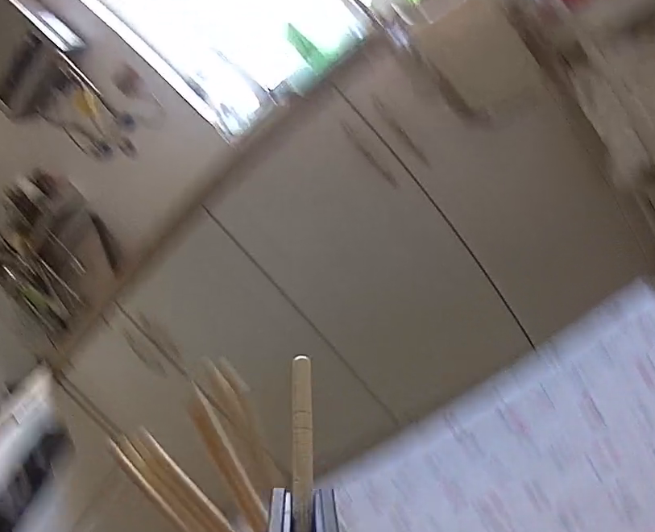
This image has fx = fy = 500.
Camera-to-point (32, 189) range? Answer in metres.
1.6 m.
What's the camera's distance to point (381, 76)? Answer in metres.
0.9 m.
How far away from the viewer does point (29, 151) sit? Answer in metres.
1.6 m.
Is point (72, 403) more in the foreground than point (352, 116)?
No.
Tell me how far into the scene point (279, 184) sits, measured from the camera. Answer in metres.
1.0 m.
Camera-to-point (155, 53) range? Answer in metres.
1.5 m.
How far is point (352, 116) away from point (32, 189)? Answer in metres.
1.3 m.
